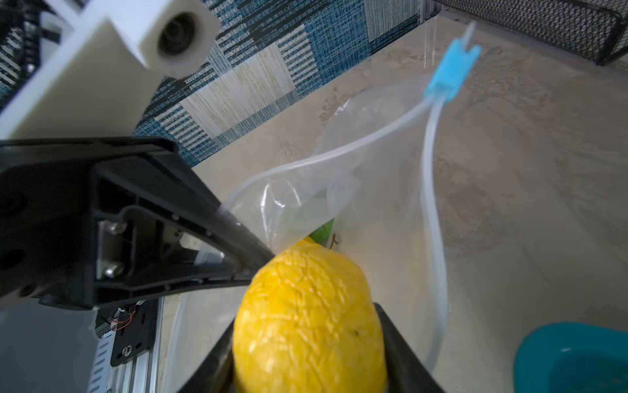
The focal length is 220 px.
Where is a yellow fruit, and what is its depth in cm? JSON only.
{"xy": [309, 319], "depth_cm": 6.5}
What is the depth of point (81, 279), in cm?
9.6
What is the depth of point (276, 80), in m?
0.535
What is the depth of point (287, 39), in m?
0.485
